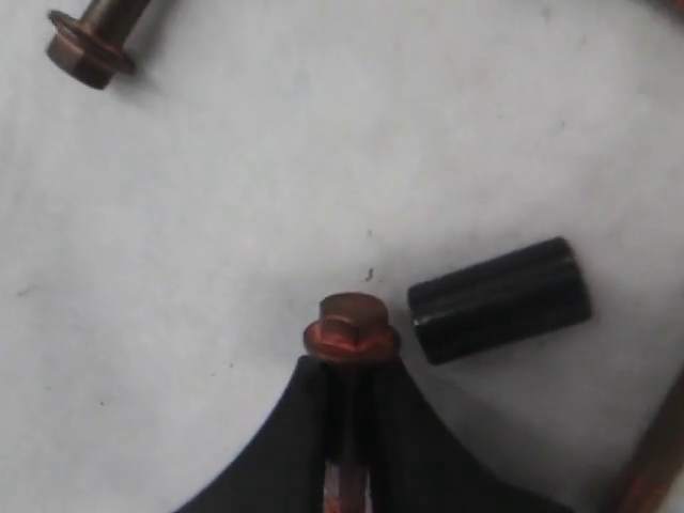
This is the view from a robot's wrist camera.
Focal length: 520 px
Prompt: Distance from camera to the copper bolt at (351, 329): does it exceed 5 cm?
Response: yes

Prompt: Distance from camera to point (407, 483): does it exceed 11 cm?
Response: no

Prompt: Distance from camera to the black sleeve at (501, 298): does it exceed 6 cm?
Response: yes

